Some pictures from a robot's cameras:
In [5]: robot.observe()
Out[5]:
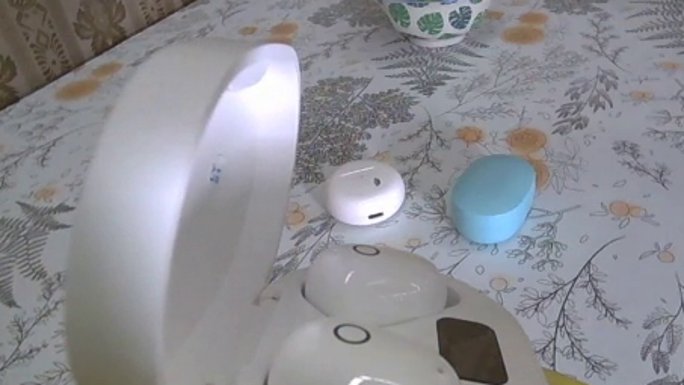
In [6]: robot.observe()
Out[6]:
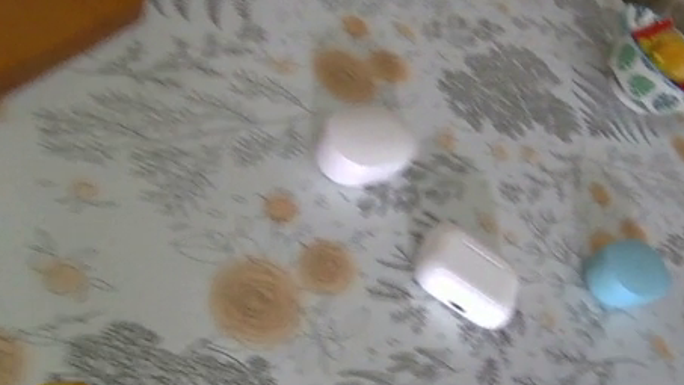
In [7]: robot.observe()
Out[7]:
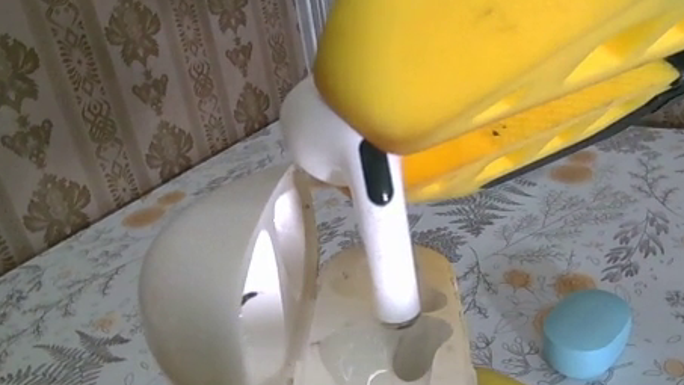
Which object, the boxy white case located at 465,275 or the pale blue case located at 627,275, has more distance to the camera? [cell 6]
The pale blue case.
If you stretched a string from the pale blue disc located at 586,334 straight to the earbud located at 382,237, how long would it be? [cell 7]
28.9 centimetres.
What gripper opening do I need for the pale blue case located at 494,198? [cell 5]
4.7 centimetres.
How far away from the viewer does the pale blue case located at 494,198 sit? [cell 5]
31.6 centimetres.
